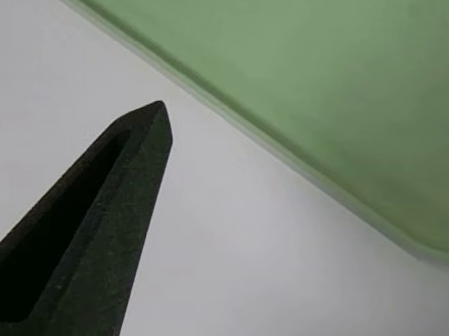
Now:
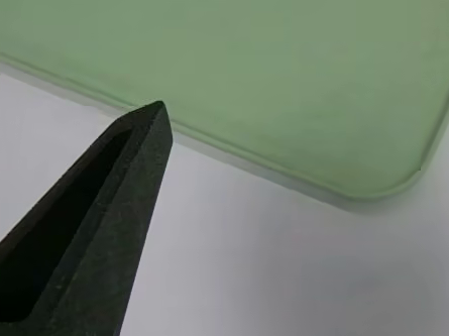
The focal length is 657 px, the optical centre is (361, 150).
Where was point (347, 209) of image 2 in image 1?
[422, 258]
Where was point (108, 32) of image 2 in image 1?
out of view
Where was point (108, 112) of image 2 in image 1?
[175, 80]
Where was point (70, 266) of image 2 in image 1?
on the gripper
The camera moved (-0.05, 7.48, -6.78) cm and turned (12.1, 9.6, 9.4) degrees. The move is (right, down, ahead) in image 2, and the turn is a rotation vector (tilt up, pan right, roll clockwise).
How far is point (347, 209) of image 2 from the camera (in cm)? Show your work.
Same point in image 1: (422, 258)
Lens distortion: small
Without the rotation = (422, 258) rotated by (-12.1, -9.6, -9.4) degrees = (342, 404)
Shift in y = 404 - 209 = 195 px
Pixels from centre = 404 - 150 = 254 px
Depth = (focal length * move down - pixels from centre * move ahead) / shift = (657 * 7.48 - 254 * (-6.78)) / 195 = (4914.36 - (-1722.12)) / 195 = 6636.48 / 195 = 34.0 cm
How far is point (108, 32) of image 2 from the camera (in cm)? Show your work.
Same point in image 1: out of view, so can't triangulate
Depth by eye: about 39.9 cm
